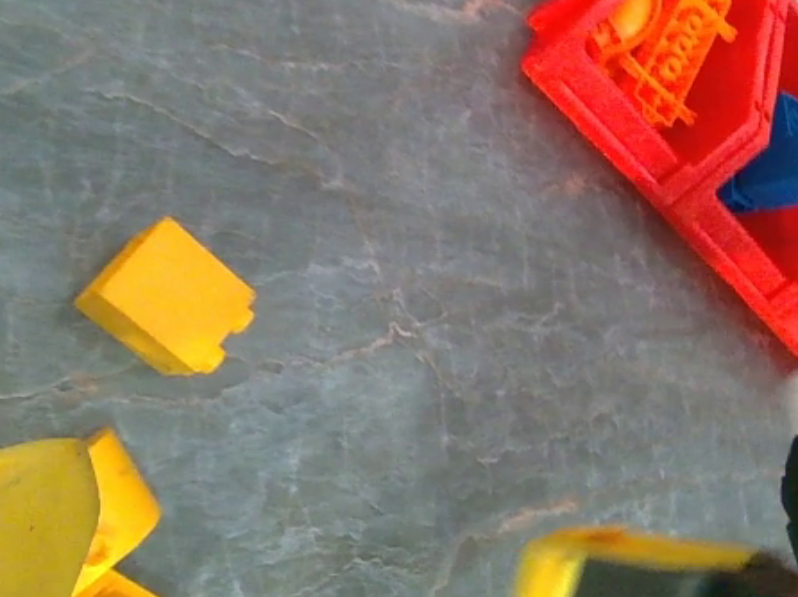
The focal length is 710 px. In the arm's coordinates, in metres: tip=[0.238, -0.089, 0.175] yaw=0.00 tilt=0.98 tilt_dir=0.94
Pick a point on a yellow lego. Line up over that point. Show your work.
Yellow lego: pixel (167, 297)
Spot straight below the gripper: (99, 443)
Gap right in the picture ≈ 0.010 m
Gap up in the picture ≈ 0.043 m
Picture right, in the arm's axes = (cos(yaw), sin(yaw)) = (cos(0.00), sin(0.00)) = (1.000, 0.000)
Picture up, in the arm's axes = (-sin(yaw), cos(yaw)) = (0.000, 1.000)
Move = gap right * picture right + gap up * picture up = 0.010 * (1.000, 0.000) + 0.043 * (0.000, 1.000) = (0.010, 0.043) m
Target = tip + move = (0.238, -0.089) + (0.010, 0.043) = (0.248, -0.046) m
Distance to move = sqrt(0.010^2 + 0.043^2) = 0.044 m
Lined up before the move (within 0.02 m)? 0.044 >= 0.02, so no
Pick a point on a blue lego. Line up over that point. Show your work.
Blue lego: pixel (786, 174)
Spot straight below the gripper: (99, 443)
Gap right in the picture ≈ 0.353 m
Gap up in the picture ≈ 0.143 m
Picture right, in the arm's axes = (cos(yaw), sin(yaw)) = (cos(0.00), sin(0.00)) = (1.000, 0.000)
Picture up, in the arm's axes = (-sin(yaw), cos(yaw)) = (0.000, 1.000)
Move = gap right * picture right + gap up * picture up = 0.353 * (1.000, 0.000) + 0.143 * (0.000, 1.000) = (0.353, 0.143) m
Target = tip + move = (0.238, -0.089) + (0.353, 0.143) = (0.591, 0.054) m
Distance to move = sqrt(0.353^2 + 0.143^2) = 0.381 m
Lined up before the move (within 0.02 m)? 0.381 >= 0.02, so no
